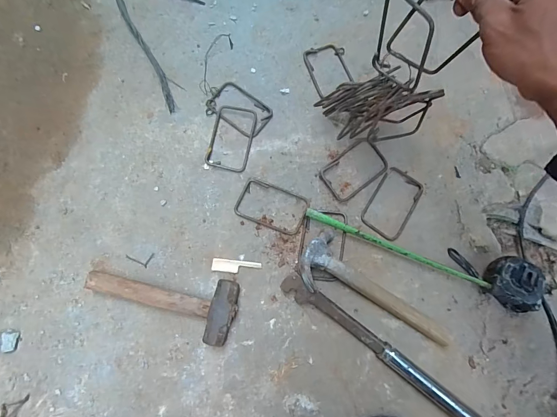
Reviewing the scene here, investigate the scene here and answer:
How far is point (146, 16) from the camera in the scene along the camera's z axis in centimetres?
65.2

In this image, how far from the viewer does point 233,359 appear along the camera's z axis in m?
0.501

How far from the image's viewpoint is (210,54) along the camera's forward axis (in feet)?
2.065

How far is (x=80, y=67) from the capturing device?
25.15 inches

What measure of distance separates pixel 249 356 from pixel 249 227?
20.3 cm

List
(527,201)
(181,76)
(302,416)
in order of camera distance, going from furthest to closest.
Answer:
(181,76), (527,201), (302,416)

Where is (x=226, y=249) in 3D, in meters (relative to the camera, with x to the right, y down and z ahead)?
(-0.086, 0.068, 0.545)

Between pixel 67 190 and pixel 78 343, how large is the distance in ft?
0.850

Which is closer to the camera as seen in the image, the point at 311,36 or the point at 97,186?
the point at 97,186

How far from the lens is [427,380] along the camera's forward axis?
47.0 centimetres

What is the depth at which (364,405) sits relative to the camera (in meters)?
0.482

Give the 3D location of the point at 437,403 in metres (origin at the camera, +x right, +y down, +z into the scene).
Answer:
(0.229, 0.281, 0.471)

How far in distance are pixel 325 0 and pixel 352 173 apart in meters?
0.373

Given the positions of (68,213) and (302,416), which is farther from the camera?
(68,213)

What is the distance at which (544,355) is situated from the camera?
1.621ft

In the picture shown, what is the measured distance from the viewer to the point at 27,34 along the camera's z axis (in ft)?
2.131

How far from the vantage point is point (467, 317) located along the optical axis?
0.515m

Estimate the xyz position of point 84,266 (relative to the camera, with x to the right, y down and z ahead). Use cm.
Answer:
(-32.1, 9.7, 54.1)

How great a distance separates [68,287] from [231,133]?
1.237ft

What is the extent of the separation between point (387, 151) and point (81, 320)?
1.917ft

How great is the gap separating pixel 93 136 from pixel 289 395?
556mm

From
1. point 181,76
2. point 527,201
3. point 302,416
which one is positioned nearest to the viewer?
point 302,416

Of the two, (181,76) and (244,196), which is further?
(181,76)
